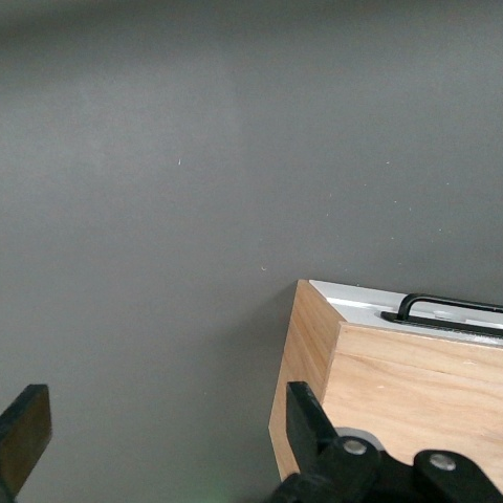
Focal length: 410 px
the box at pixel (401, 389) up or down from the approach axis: down
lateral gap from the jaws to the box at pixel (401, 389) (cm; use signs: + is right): 22.8
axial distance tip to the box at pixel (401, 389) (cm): 25.4
